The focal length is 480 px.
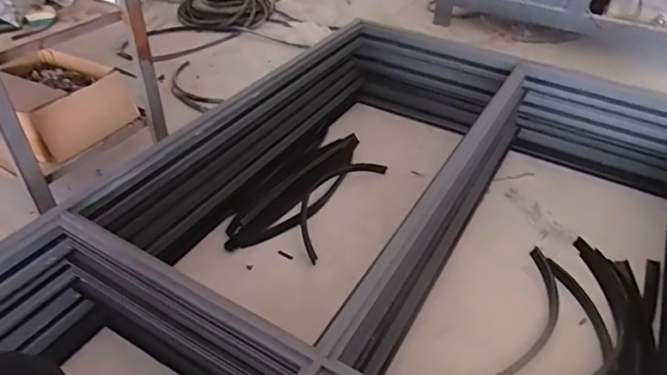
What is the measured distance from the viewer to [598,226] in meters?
1.37

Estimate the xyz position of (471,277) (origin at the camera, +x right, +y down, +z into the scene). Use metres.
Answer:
(0.323, 0.211, 1.128)

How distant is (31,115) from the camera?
1267mm

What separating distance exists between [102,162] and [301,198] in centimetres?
59.2

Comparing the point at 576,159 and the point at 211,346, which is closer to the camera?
the point at 211,346

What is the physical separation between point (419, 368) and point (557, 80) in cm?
95.5

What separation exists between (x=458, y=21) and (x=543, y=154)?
1.24 metres

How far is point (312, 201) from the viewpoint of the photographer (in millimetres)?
1387

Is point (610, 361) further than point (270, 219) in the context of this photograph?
No

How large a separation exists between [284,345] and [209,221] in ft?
1.99

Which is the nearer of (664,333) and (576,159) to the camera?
(664,333)

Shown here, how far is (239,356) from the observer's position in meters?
0.79

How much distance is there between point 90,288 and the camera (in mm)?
952

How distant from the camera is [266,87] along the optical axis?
1347 millimetres

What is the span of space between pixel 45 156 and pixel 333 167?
0.83m

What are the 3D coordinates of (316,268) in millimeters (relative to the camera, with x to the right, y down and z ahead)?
(-42, 204, 1203)

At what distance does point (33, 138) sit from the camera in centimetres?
130.1

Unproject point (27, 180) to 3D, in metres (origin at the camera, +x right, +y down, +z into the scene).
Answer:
(-0.844, -0.020, 1.325)

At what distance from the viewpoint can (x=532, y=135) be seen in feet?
5.10

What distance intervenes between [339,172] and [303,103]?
0.827ft

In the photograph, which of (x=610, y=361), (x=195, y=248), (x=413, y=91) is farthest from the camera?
(x=413, y=91)

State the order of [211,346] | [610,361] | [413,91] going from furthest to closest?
1. [413,91]
2. [610,361]
3. [211,346]

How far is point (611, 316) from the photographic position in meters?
1.12
